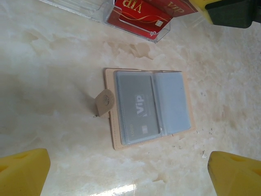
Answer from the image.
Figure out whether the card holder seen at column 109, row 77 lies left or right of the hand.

left

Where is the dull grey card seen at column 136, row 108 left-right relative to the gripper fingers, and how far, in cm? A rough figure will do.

right 1

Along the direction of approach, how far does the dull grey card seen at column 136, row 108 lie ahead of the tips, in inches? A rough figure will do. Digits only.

5

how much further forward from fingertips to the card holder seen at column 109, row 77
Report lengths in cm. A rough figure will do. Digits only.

13

